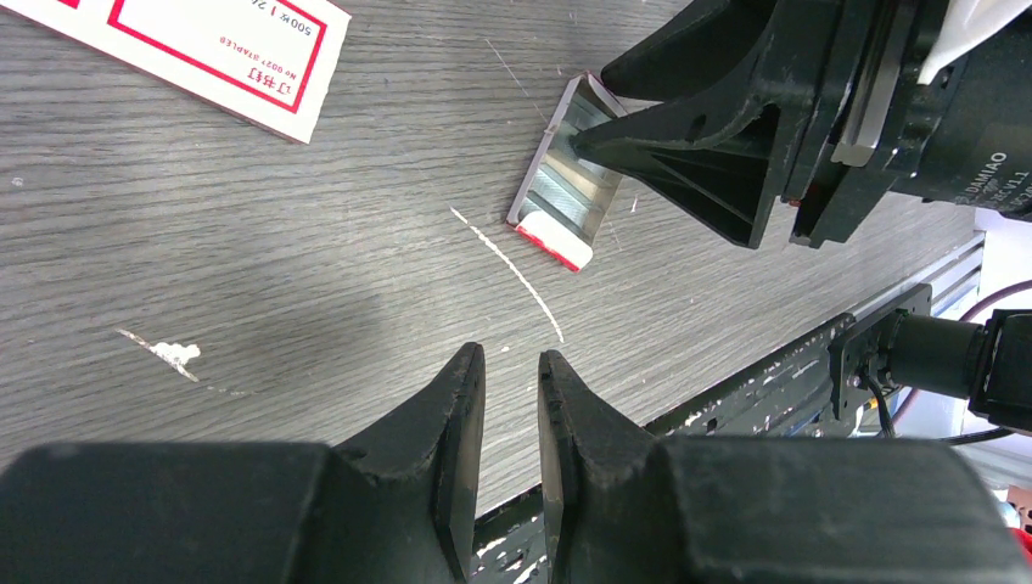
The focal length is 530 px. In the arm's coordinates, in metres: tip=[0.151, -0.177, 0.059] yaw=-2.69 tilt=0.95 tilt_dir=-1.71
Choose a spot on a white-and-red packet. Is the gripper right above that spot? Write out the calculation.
White-and-red packet: at (248, 51)
Spot straight below the gripper: (422, 330)
Gap right in the picture ~ -0.055 m
Gap up in the picture ~ 0.082 m
Picture right, in the arm's axes = (cos(yaw), sin(yaw)) = (cos(-2.69), sin(-2.69)) = (-0.900, -0.436)
Picture up, in the arm's axes = (-sin(yaw), cos(yaw)) = (0.436, -0.900)
Move = gap right * picture right + gap up * picture up = -0.055 * (-0.900, -0.436) + 0.082 * (0.436, -0.900) = (0.085, -0.050) m
Goal = tip + move = (0.151, -0.177) + (0.085, -0.050) = (0.236, -0.227) m
Length of the move = sqrt(0.085**2 + (-0.050)**2) = 0.099 m
Lined up (within 0.02 m)? 0.099 >= 0.02, so no
